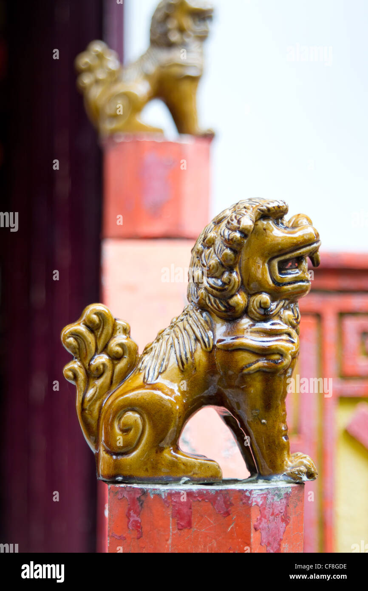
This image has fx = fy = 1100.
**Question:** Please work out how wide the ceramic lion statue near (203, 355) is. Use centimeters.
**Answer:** 29.7

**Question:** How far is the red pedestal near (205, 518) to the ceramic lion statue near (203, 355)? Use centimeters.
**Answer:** 17.2

